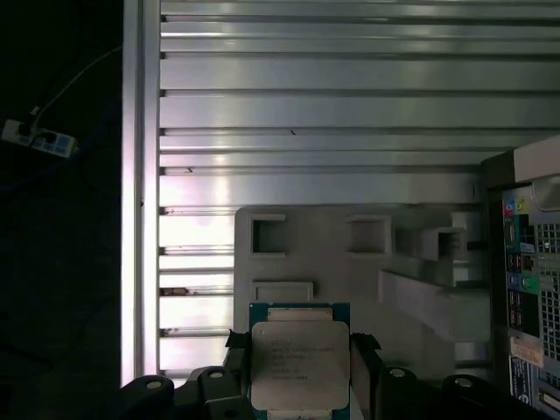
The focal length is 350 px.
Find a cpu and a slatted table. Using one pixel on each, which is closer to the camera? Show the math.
Cpu: pixel (299, 364), depth ≈ 14.9 cm
Slatted table: pixel (307, 105), depth ≈ 35.4 cm
Depths: 14.9 < 35.4
Closer to the camera: cpu
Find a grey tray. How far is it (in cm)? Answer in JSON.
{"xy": [351, 280], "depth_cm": 33.9}
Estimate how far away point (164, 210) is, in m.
0.346
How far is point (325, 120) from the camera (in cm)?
35.4
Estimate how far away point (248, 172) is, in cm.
34.9
